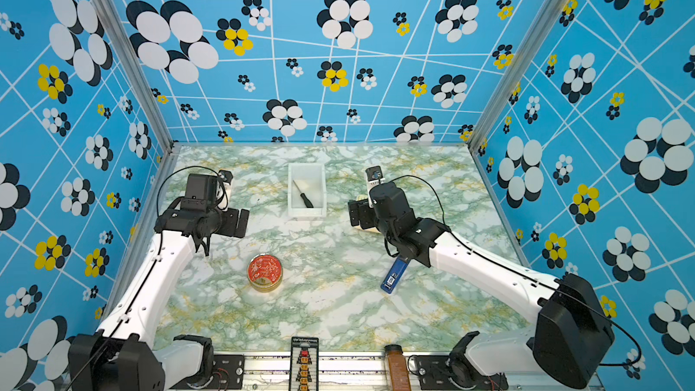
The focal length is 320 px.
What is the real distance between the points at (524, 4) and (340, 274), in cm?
89.0
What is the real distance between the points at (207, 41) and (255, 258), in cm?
65.6
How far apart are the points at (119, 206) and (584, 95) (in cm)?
128.6
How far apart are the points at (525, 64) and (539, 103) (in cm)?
13.3
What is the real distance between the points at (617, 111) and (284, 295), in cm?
88.9
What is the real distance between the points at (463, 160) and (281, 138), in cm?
68.3
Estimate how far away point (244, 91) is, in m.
1.093
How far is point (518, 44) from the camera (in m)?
0.955
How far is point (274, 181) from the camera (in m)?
1.116
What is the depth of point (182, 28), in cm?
92.3
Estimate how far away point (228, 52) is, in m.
0.974
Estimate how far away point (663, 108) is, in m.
0.606
